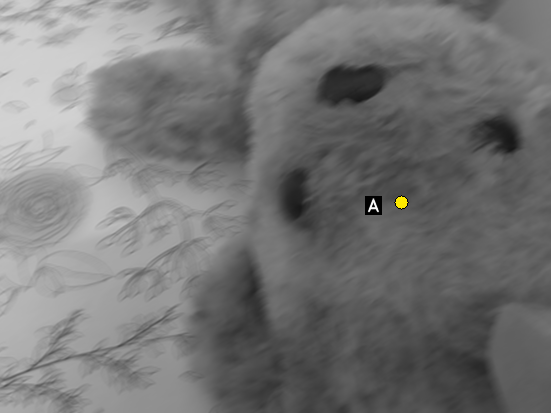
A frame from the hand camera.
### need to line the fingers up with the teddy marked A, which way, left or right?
right

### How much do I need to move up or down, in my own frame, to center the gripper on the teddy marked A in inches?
up 0.5 inches

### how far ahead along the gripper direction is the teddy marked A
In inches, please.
about 1.0 inches

